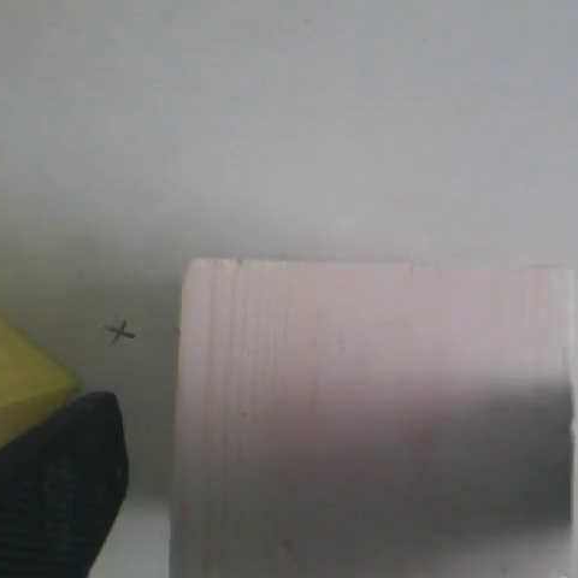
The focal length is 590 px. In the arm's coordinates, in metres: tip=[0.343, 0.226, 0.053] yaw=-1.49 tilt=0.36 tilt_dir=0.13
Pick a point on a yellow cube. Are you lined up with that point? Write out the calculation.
Yellow cube: at (19, 385)
Spot straight below the gripper: (360, 432)
Error right in the picture ≈ -0.098 m
Error up in the picture ≈ -0.003 m
Picture right, in the arm's axes = (cos(yaw), sin(yaw)) = (cos(-1.49), sin(-1.49)) = (0.081, -0.997)
Picture up, in the arm's axes = (-sin(yaw), cos(yaw)) = (0.997, 0.081)
Move = error right × picture right + error up × picture up = -0.098 × (0.081, -0.997) + (-0.003) × (0.997, 0.081) = (-0.011, 0.097) m
Target = tip + move = (0.343, 0.226) + (-0.011, 0.097) = (0.332, 0.323) m
Length of the move = √((-0.011)² + 0.097²) = 0.098 m
Lined up (within 0.02 m)? 0.098 ≥ 0.02, so no
